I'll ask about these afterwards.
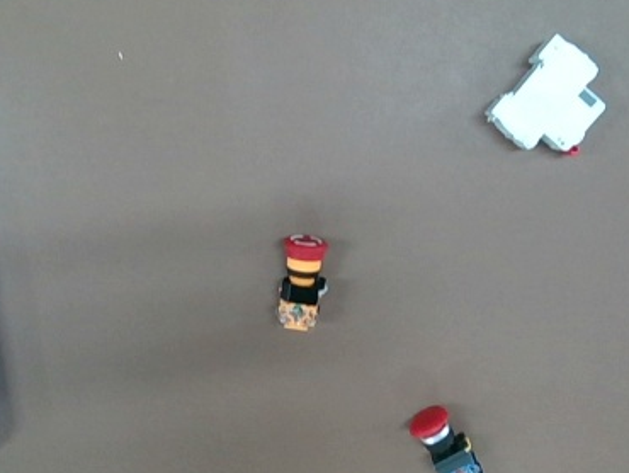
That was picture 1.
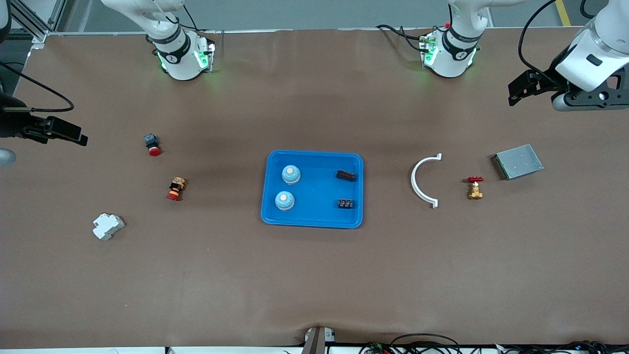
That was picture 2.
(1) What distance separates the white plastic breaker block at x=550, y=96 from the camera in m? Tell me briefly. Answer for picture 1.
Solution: Close to 0.502 metres.
